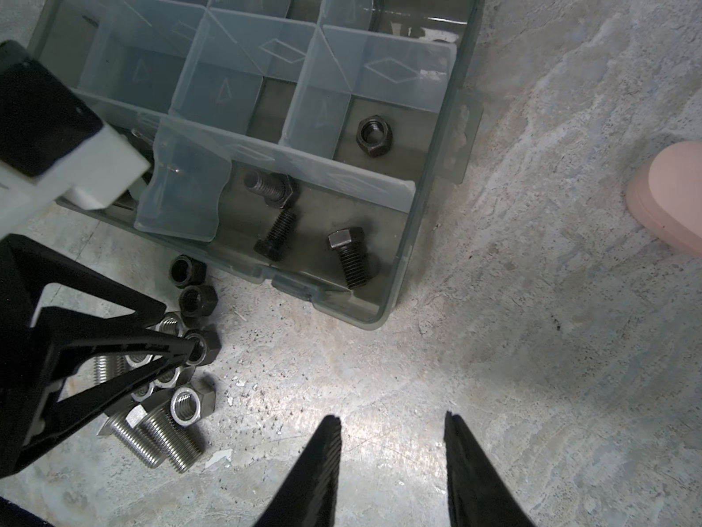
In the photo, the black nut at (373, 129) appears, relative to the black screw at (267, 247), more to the right.
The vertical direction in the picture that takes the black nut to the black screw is down.
